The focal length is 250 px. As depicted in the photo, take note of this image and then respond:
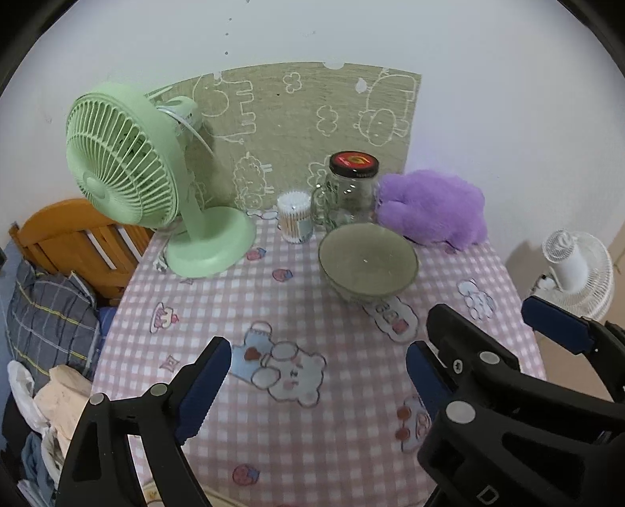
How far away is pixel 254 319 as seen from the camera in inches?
12.19

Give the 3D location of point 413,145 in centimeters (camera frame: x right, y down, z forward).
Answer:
(17.6, -19.5, 37.8)

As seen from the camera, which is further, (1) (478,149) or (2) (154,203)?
(1) (478,149)

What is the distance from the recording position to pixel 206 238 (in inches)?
15.48

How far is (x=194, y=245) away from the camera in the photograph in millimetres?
382

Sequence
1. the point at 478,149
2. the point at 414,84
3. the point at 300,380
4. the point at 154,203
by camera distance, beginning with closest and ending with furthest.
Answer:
1. the point at 154,203
2. the point at 300,380
3. the point at 414,84
4. the point at 478,149

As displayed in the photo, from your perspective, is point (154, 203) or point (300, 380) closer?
point (154, 203)

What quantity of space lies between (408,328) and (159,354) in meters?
0.34

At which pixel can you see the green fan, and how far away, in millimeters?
(128,163), 170 millimeters

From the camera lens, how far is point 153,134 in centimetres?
16.6

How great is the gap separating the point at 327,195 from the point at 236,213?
188mm

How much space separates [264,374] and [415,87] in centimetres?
46.8

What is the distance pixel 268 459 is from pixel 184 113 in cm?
43.7

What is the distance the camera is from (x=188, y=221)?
0.36 meters

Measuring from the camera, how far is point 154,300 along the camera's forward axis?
329mm

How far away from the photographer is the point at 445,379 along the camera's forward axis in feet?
0.22

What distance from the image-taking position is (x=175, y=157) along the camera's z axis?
198mm

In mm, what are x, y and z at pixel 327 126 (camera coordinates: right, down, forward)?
(24, -211, 364)
